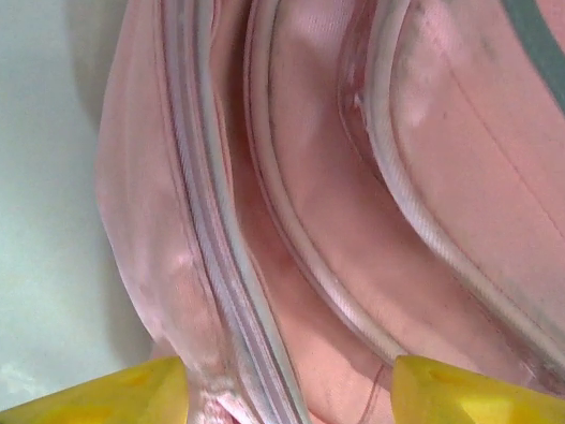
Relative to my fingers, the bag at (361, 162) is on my right.
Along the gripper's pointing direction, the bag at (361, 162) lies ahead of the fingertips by 0.056 meters.
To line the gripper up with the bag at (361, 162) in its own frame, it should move 0.022 meters right and 0.032 meters up.
